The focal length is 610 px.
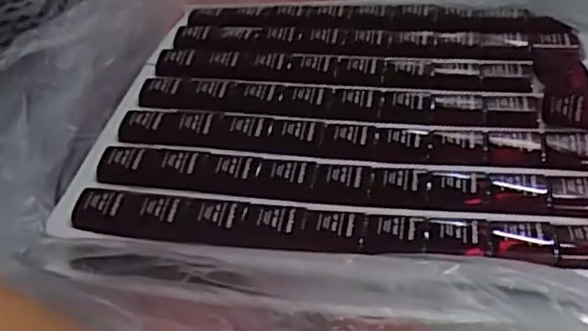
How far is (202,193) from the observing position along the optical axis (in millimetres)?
447

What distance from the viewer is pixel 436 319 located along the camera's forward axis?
37.9cm

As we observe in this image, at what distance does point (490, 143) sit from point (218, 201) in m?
0.205

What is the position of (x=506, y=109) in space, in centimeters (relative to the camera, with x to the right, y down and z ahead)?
(16.8, -4.4, 46.8)

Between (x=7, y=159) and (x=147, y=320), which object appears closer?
(x=147, y=320)

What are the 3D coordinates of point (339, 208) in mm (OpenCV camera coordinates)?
(32, 30, 424)

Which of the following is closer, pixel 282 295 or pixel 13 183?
pixel 282 295

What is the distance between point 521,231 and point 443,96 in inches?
5.77

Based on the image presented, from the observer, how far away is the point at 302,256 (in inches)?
14.34

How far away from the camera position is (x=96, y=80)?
25.29 inches

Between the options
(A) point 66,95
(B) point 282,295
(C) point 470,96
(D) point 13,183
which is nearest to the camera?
(B) point 282,295

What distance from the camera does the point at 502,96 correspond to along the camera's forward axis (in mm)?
479

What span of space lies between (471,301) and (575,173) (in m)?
0.129

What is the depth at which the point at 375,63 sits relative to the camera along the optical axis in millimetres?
533

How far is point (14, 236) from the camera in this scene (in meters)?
0.479

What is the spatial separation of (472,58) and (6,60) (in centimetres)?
46.0

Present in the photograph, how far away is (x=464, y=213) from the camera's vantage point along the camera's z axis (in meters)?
0.405

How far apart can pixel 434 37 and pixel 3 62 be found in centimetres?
42.9

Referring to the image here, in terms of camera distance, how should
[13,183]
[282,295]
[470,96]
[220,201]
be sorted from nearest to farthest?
[282,295] < [220,201] < [470,96] < [13,183]

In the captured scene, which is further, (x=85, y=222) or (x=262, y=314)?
(x=85, y=222)

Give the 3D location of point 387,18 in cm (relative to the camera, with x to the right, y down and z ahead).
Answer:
(9.3, -14.6, 59.8)

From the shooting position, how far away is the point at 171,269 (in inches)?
15.90

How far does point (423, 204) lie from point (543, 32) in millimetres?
219
